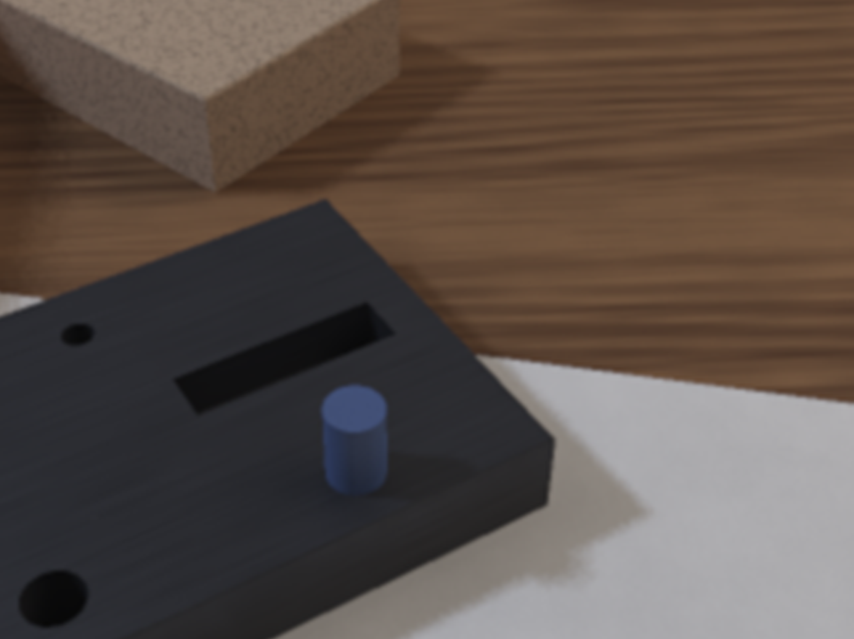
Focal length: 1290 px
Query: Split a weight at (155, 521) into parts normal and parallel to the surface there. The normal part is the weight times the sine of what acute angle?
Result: 90°
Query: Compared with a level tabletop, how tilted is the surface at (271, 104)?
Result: 90°
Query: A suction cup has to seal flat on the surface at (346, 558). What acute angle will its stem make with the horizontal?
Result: 0°
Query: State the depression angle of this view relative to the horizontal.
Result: 42°
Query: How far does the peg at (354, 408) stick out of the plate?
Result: 2 centimeters
